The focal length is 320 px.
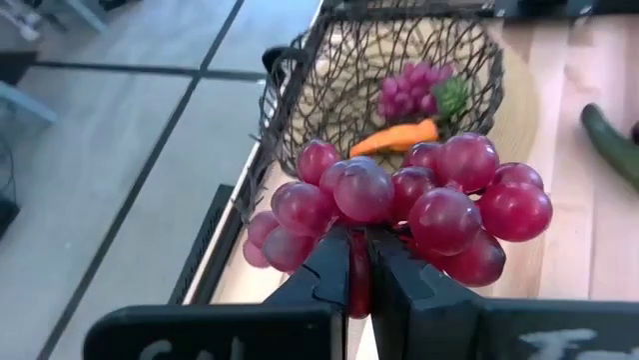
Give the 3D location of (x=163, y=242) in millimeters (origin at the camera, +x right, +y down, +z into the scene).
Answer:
(-796, 296, 1607)

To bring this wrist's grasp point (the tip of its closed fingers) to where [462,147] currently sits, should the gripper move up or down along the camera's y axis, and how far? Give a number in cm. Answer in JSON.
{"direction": "up", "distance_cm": 3.1}

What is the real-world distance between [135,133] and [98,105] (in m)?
0.550

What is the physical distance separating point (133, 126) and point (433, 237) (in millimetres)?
2375

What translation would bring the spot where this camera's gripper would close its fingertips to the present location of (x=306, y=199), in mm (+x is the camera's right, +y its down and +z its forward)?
(-16, -14, 0)

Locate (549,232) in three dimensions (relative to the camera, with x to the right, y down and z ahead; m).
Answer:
(0.266, 0.058, 0.375)

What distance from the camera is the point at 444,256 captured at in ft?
0.331

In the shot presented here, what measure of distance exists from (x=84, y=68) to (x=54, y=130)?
59.6 cm

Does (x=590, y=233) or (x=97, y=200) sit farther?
(x=97, y=200)

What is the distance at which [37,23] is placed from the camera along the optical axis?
10.178 ft

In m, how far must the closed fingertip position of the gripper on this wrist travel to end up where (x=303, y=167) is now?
0.039

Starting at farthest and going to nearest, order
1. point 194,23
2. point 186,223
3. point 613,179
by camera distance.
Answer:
point 194,23, point 186,223, point 613,179

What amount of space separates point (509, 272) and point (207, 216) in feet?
2.391

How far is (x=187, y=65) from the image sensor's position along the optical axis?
7.122 ft

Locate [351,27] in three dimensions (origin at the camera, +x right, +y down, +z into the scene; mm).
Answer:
(55, -290, 601)

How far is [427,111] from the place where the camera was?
1.451 ft

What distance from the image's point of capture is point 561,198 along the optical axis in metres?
0.385

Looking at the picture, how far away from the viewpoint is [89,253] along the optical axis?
5.662 ft

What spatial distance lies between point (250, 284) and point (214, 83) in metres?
1.809

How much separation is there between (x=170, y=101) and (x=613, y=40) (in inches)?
84.60

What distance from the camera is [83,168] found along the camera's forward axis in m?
2.044

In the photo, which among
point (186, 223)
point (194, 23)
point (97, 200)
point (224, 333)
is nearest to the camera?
point (224, 333)

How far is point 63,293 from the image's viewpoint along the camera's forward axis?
1662 millimetres

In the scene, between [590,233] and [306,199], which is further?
[590,233]

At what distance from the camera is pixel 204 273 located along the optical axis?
0.478 meters

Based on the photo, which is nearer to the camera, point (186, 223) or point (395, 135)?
point (395, 135)

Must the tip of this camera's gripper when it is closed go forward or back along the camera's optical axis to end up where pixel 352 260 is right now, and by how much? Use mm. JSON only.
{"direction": "back", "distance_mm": 21}
